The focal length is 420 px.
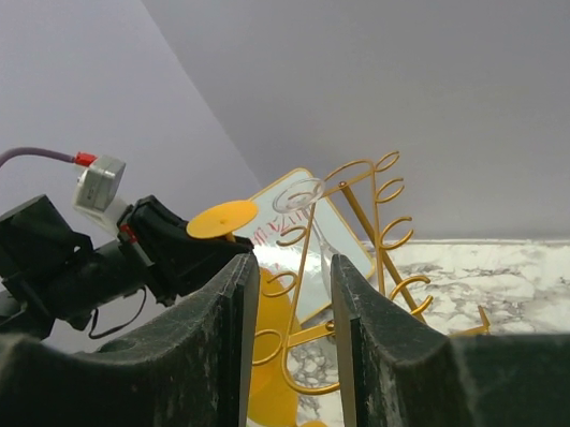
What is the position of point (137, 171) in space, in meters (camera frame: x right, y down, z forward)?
(-0.318, -0.092, 0.929)

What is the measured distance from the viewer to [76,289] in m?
0.420

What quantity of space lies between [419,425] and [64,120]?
0.942 meters

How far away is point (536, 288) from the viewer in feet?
2.093

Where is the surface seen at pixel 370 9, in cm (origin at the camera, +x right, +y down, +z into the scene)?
(13.4, -32.0, 64.4)

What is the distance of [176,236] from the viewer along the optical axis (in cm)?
41.9

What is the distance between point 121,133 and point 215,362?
91.3 cm

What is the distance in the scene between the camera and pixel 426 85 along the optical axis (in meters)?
0.672

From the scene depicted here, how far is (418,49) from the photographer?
2.104 feet

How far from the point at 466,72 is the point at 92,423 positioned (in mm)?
686

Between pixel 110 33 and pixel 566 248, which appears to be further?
pixel 110 33

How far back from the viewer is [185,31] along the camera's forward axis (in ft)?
3.059

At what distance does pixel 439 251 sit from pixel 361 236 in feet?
0.749

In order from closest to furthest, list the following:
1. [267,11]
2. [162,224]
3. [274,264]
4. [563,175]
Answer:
1. [162,224]
2. [563,175]
3. [267,11]
4. [274,264]

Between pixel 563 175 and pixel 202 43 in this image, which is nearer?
pixel 563 175

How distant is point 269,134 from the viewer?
0.986m

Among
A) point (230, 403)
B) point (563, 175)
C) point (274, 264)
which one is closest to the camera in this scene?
point (230, 403)

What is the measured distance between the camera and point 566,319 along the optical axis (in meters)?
0.567

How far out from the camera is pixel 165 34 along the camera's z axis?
982 mm

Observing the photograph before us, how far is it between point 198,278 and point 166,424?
0.384 metres

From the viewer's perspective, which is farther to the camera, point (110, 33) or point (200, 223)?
point (110, 33)

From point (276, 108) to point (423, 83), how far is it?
347mm

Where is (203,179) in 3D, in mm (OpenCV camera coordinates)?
(-196, -82, 1030)
